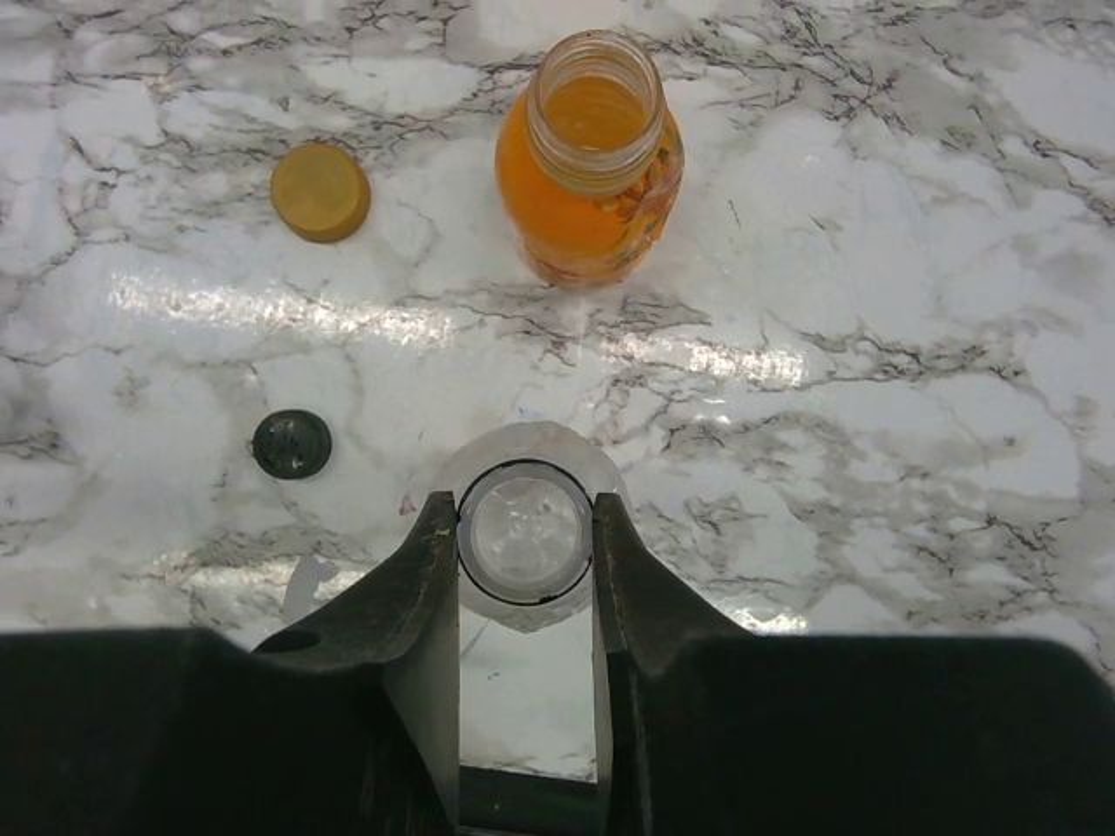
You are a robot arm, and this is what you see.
How far from the camera would you say the black cap is, in centimetres? Round it. Say it as you would aloud.

twenty-eight centimetres

The black cap width, in centimetres? Round it. Say it as you would aloud.

three centimetres

Based on this photo, what's the distance between the black cap @ 291,443 and the orange bottle @ 589,157, in centimetres? Round it. Say it as you would aloud.

seventeen centimetres

distance from camera to the orange bottle, in centimetres? Round it. Say it as you would aloud.

eighteen centimetres

